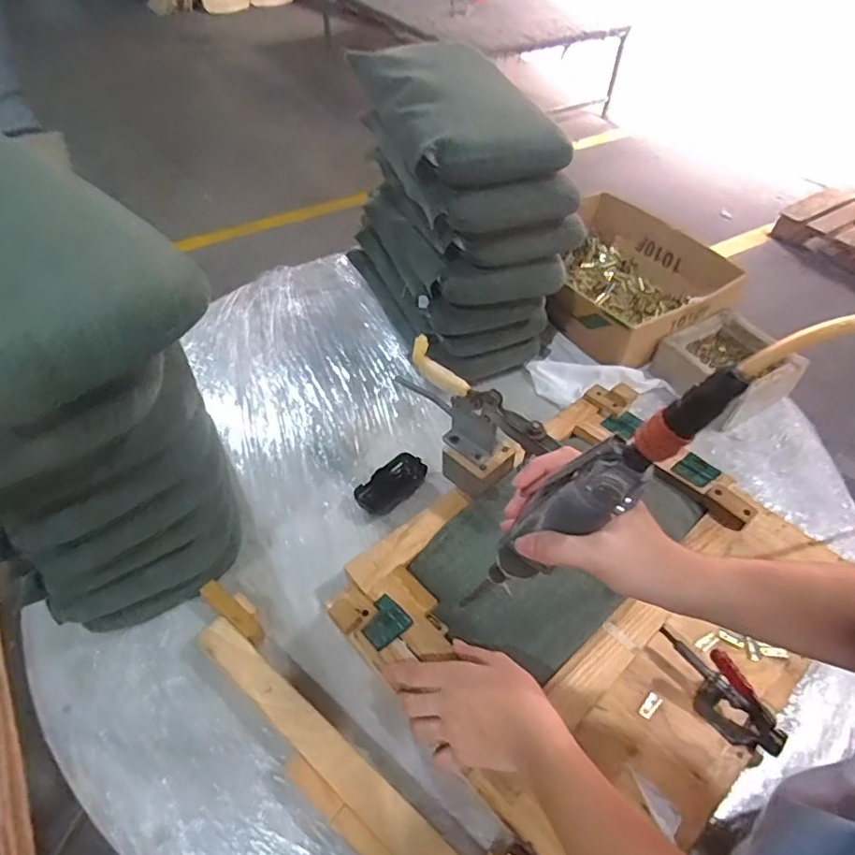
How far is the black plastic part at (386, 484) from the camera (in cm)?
79.5
